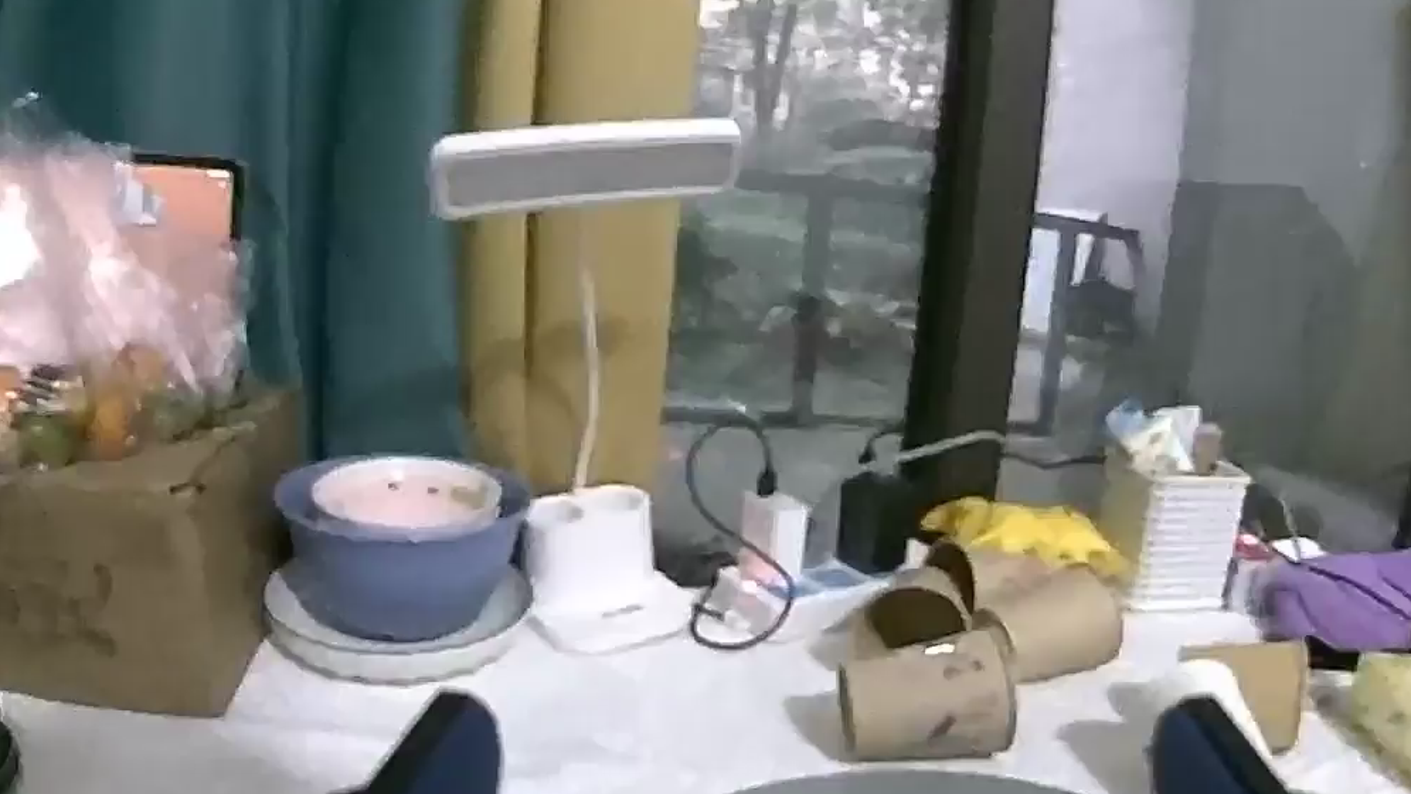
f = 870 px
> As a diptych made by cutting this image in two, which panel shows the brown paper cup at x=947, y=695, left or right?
right
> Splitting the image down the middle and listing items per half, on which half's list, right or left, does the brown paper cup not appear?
left
